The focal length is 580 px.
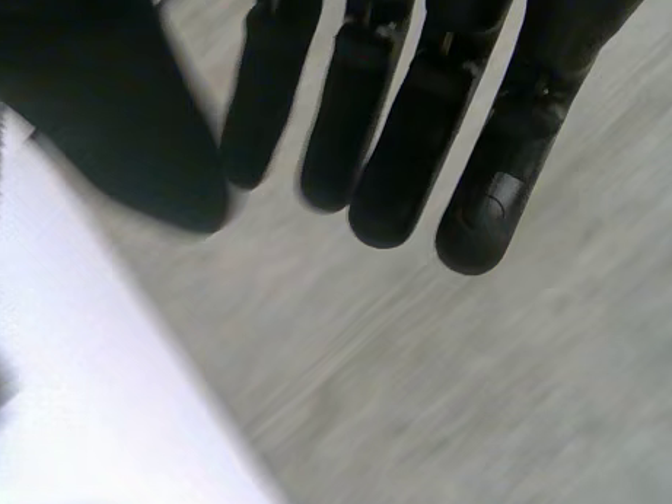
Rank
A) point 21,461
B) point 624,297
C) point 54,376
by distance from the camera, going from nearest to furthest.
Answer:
point 21,461 < point 54,376 < point 624,297

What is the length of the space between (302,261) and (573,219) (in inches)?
11.42

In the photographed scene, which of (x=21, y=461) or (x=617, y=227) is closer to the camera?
(x=21, y=461)

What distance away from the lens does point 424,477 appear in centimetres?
57.0

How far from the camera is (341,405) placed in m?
0.612

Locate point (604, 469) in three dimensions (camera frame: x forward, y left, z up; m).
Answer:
(0.529, -0.240, -0.196)

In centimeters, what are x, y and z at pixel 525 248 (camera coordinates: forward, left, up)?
(60.0, -19.2, 0.4)

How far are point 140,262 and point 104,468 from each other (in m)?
0.371

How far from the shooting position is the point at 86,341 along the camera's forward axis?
20.72 inches

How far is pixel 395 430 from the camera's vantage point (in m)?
0.589

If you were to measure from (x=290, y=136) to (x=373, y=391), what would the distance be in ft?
1.067

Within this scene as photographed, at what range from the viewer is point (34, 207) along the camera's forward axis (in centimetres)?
66.2

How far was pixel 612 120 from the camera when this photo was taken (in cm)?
60.8

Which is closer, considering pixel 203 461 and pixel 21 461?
pixel 21 461

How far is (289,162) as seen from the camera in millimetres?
708

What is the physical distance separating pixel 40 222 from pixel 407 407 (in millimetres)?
463

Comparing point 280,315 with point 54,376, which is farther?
point 280,315

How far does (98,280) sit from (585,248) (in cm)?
53.2

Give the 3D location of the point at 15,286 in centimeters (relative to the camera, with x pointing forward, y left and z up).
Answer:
(49.3, 28.7, -3.1)

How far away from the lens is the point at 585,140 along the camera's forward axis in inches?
24.07

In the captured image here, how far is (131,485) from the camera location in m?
0.415

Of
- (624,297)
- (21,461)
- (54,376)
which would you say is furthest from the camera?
(624,297)

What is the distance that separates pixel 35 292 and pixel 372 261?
345mm
